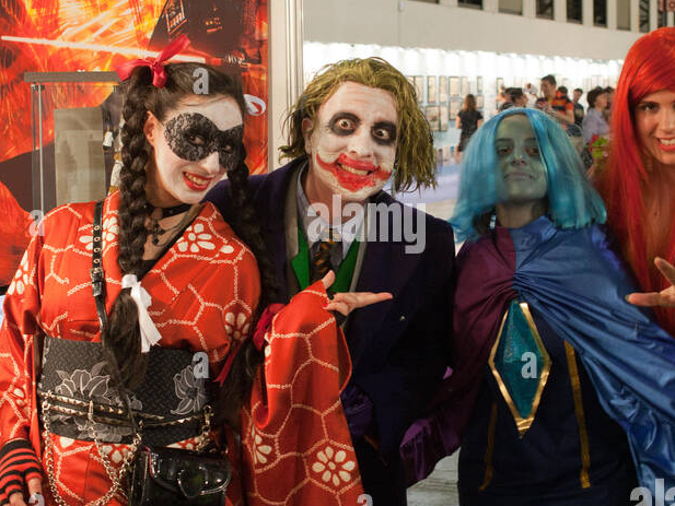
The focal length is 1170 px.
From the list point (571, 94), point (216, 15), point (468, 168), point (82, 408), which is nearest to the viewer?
point (82, 408)

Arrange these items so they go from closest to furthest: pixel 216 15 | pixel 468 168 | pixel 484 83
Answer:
pixel 468 168 < pixel 216 15 < pixel 484 83

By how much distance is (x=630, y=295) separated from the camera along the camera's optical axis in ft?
7.59

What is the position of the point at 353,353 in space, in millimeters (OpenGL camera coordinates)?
(34, -208, -2412)

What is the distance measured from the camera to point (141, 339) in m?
2.06

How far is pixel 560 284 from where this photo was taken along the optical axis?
2.39m

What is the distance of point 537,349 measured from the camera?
2389mm

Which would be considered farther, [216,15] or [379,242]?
[216,15]

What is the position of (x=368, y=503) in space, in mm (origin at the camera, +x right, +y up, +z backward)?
(61, -498, -2314)

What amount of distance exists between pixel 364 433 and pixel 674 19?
1147 inches

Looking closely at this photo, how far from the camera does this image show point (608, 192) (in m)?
2.55

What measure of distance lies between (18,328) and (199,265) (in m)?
0.37

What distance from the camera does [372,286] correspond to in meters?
2.42

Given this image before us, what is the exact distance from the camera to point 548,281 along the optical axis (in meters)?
2.39

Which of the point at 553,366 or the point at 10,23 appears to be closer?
the point at 553,366

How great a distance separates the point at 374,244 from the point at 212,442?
0.57 metres

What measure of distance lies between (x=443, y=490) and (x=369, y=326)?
332 centimetres

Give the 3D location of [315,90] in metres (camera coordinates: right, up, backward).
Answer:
(-0.05, 0.35, -2.56)

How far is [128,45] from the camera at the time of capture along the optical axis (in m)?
3.73

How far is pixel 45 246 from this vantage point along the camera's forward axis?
7.14ft

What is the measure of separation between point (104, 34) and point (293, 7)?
0.70 meters

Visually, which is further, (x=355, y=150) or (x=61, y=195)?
(x=61, y=195)

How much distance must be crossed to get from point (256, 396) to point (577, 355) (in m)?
0.68
